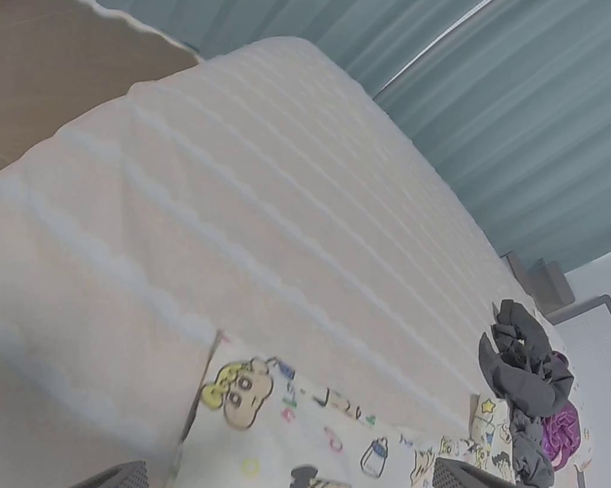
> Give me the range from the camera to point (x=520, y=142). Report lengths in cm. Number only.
130.5
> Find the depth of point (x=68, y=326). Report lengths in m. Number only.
0.133
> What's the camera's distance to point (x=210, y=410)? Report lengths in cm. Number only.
15.3
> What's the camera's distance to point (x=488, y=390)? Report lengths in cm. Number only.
46.4
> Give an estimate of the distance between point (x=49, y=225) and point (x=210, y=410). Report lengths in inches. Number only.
6.0
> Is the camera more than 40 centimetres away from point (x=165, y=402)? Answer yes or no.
no
